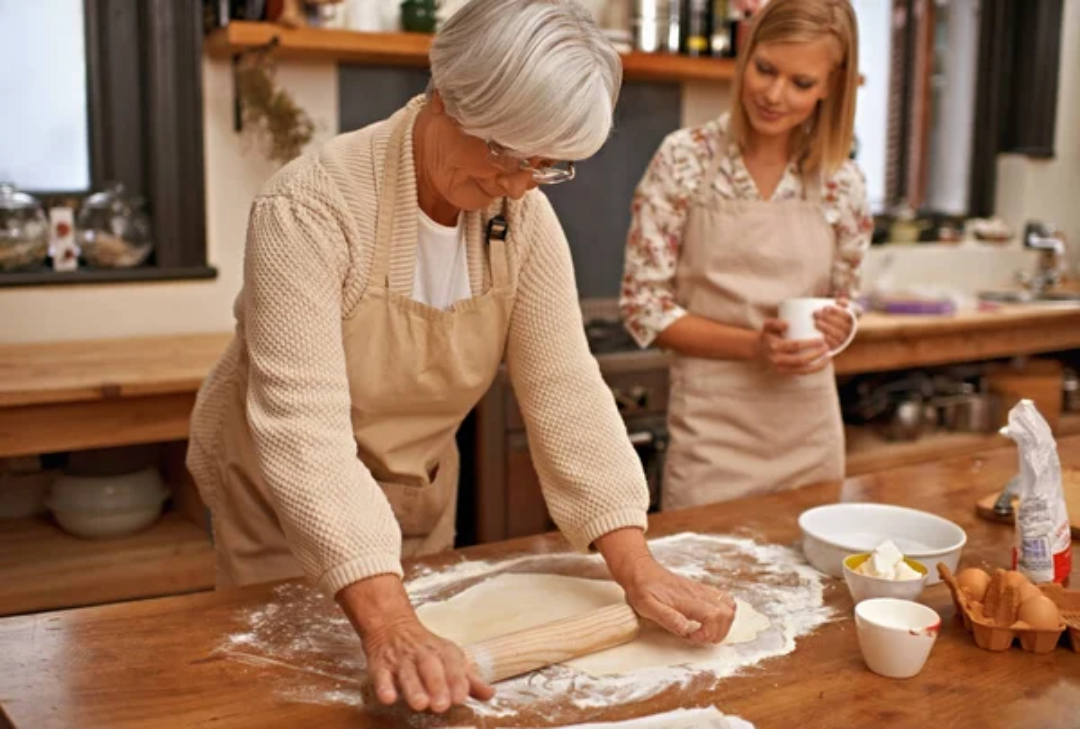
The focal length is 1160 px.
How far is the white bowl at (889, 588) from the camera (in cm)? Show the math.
Endpoints: (843, 578), (927, 573)
Actual size ≈ 10.2 cm
Size in pixels = √((927 − 843)² + (578 − 573)²) = 84 px
Depth = focal length × actual size / size in pixels = 1160 × 10.2 / 84 = 140.9 cm
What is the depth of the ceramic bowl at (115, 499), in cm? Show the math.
Endpoints: (46, 505), (169, 494)
Actual size ≈ 28.3 cm
Size in pixels = √((169 − 46)² + (505 − 494)²) = 123 px
Depth = focal length × actual size / size in pixels = 1160 × 28.3 / 123 = 266.9 cm
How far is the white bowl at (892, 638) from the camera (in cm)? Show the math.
Endpoints: (854, 620), (941, 620)
Actual size ≈ 9.2 cm
Size in pixels = 941 − 854 = 87 px
Depth = focal length × actual size / size in pixels = 1160 × 9.2 / 87 = 122.7 cm
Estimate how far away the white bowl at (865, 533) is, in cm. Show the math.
Endpoints: (797, 526), (967, 540)
Actual size ≈ 24.4 cm
Size in pixels = √((967 − 797)² + (540 − 526)²) = 171 px
Depth = focal length × actual size / size in pixels = 1160 × 24.4 / 171 = 165.5 cm
